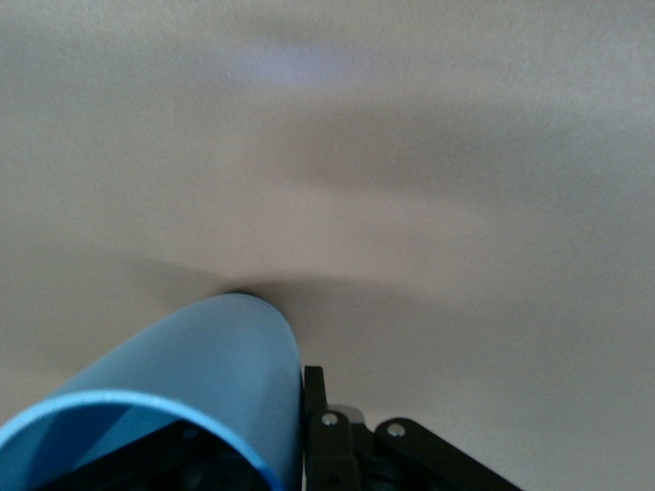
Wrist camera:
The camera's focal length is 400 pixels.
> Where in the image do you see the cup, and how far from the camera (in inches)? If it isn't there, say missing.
(195, 377), 3.9 inches
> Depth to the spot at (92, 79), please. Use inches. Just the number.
5.8
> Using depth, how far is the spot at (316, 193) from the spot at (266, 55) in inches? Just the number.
2.2
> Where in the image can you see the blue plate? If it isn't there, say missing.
missing
